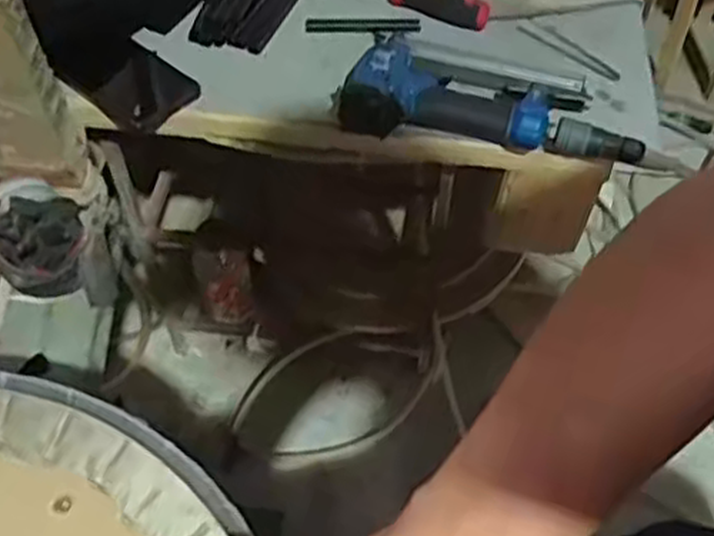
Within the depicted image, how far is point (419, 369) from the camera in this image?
1.073m

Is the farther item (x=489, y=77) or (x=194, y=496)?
(x=489, y=77)

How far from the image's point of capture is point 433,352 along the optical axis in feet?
3.461

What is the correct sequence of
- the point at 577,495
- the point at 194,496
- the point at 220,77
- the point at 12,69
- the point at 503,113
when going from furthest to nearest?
the point at 220,77, the point at 503,113, the point at 12,69, the point at 194,496, the point at 577,495

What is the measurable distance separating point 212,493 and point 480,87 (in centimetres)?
44.4

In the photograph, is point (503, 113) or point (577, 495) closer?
point (577, 495)

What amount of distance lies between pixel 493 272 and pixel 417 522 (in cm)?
73.3

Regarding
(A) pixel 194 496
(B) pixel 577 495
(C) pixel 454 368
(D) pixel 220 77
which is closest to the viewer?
(B) pixel 577 495

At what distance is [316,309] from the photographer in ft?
3.698

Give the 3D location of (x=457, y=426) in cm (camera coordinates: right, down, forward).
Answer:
(13.0, 20.4, 105.0)

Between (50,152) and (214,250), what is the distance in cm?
36.5

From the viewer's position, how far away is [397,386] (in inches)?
42.50

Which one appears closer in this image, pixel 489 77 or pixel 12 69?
pixel 12 69

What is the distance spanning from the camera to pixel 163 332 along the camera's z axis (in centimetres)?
114.0

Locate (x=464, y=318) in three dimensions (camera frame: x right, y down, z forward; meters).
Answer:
(0.143, 0.066, 1.075)

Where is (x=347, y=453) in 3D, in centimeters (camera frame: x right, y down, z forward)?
(-1.1, 23.6, 104.0)

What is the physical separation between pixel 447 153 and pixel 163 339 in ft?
1.934

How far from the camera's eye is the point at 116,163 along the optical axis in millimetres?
856

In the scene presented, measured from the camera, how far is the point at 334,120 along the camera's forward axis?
0.718m

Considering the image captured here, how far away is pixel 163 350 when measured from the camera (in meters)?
1.138

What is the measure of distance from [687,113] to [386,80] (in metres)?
0.815

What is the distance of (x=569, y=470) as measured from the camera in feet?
1.096

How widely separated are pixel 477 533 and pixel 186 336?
884 mm
